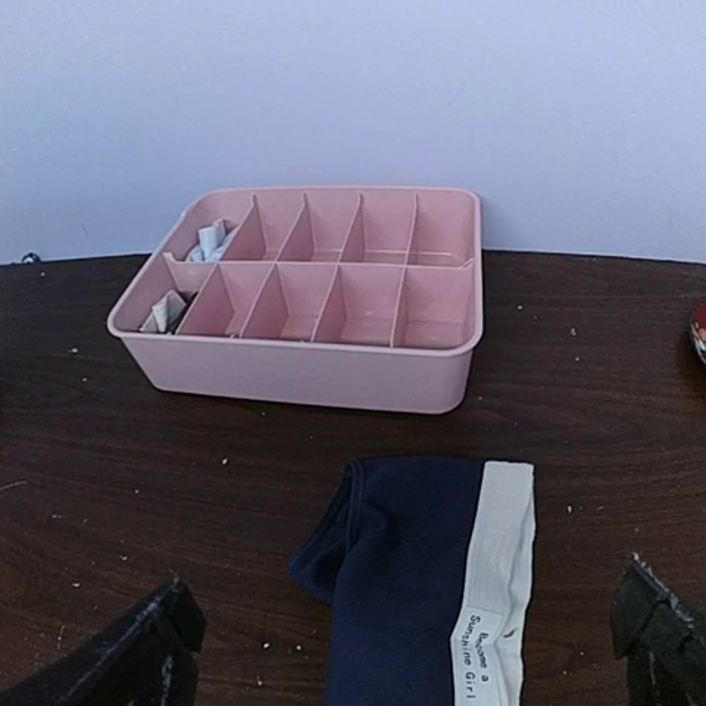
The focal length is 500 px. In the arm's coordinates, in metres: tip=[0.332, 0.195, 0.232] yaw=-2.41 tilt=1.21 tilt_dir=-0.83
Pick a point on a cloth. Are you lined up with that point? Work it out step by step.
Cloth: pixel (418, 550)
Going straight down, the gripper lands at: (425, 704)
Error right in the image ≈ -0.001 m
Error up in the image ≈ 0.093 m
Image right, in the arm's axes = (cos(yaw), sin(yaw)) = (cos(-2.41), sin(-2.41)) = (-0.744, -0.668)
Image up, in the arm's axes = (-sin(yaw), cos(yaw)) = (0.668, -0.744)
Move = error right × image right + error up × image up = -0.001 × (-0.744, -0.668) + 0.093 × (0.668, -0.744) = (0.063, -0.069) m
New position = tip + move = (0.332, 0.195) + (0.063, -0.069) = (0.395, 0.126) m
Length of the move = √(0.063² + (-0.069)²) = 0.093 m
Lined up (within 0.02 m)? 0.093 ≥ 0.02, so no
